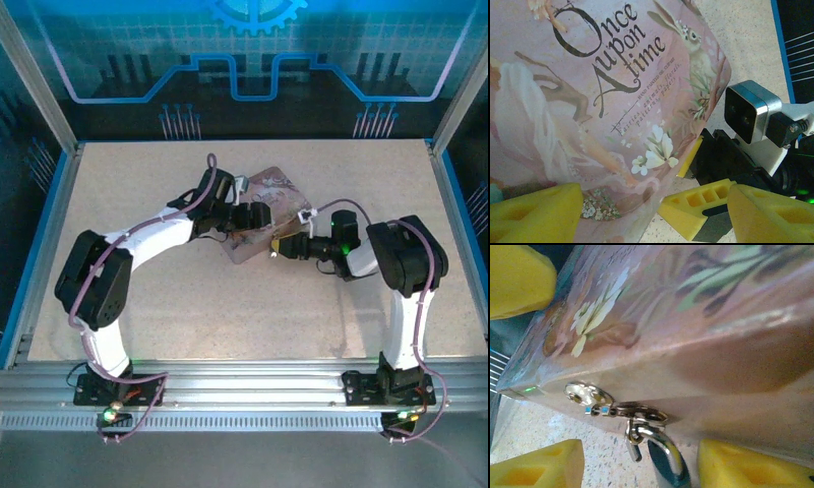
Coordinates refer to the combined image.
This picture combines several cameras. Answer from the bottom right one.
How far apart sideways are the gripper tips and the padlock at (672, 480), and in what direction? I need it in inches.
0.5 in to the right.
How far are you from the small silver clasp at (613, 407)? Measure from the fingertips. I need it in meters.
About 0.021 m.
